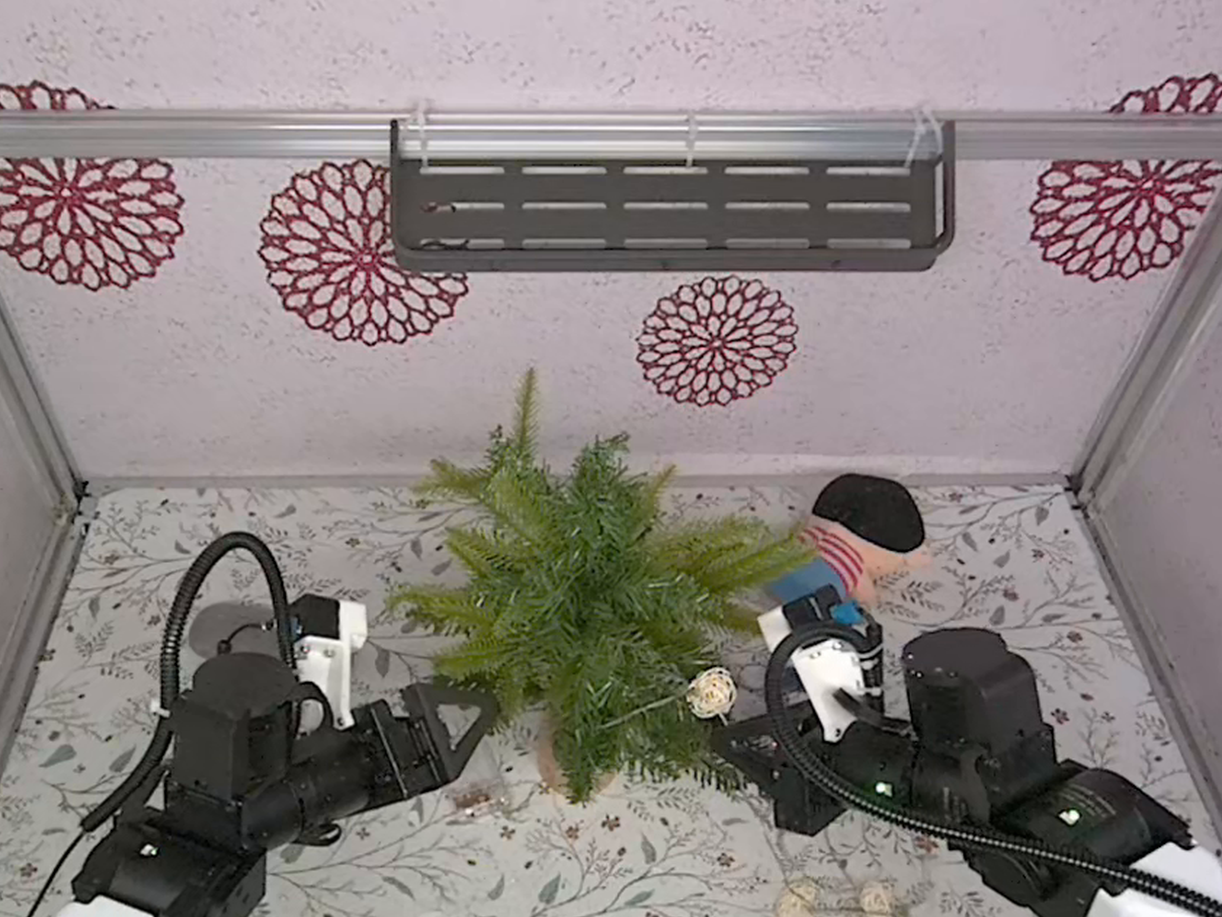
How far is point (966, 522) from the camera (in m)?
1.207
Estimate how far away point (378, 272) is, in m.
1.073
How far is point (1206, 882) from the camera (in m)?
0.518
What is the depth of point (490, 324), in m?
1.123
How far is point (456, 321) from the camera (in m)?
1.122
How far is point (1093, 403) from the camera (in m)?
1.205
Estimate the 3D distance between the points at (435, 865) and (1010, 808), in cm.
50.8
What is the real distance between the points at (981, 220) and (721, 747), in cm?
62.2
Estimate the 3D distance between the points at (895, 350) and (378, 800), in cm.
77.7
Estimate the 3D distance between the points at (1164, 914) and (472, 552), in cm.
47.9
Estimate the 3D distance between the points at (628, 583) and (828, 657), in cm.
14.7
